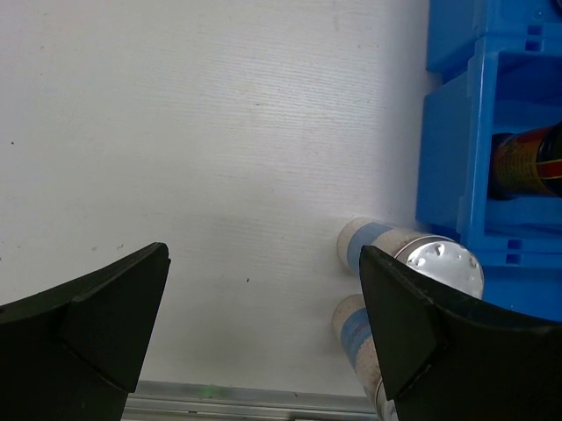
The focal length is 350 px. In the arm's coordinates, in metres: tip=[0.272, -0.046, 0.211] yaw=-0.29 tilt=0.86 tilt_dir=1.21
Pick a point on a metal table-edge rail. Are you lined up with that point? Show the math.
Metal table-edge rail: pixel (156, 401)
Spot straight below the gripper: (254, 224)
Error right in the image: about -0.104 m
Error up in the image: about -0.192 m
Image right, in the arm's axes = (cos(yaw), sin(yaw)) = (cos(-0.29), sin(-0.29)) = (0.958, -0.286)
Image up, in the arm's axes = (-sin(yaw), cos(yaw)) = (0.286, 0.958)
Move = error right * image right + error up * image up = -0.104 * (0.958, -0.286) + (-0.192) * (0.286, 0.958) = (-0.155, -0.154) m
New position = tip + move = (0.272, -0.046) + (-0.155, -0.154) = (0.117, -0.200) m
Distance to move = sqrt((-0.155)^2 + (-0.154)^2) = 0.218 m
Lined up (within 0.02 m)? 0.218 >= 0.02, so no
